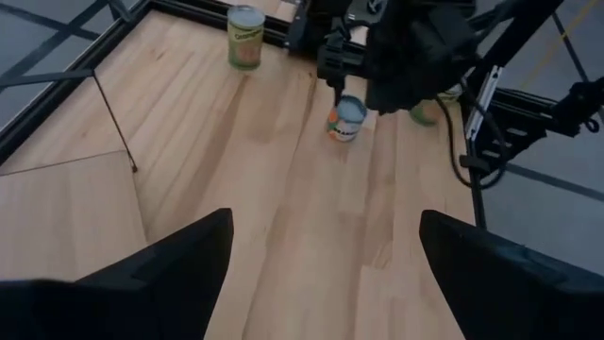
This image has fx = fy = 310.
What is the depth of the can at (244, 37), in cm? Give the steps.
Physical size ≈ 6.2 cm
Edges: (228, 37), (261, 37)
Size in the image = 261 − 228 = 33 px
Distance from the camera = focal length × physical size ÷ size in the image = 310 × 6.2 ÷ 33 = 58.2 cm
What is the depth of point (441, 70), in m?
0.320
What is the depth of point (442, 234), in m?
0.092
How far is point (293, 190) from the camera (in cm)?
49.3
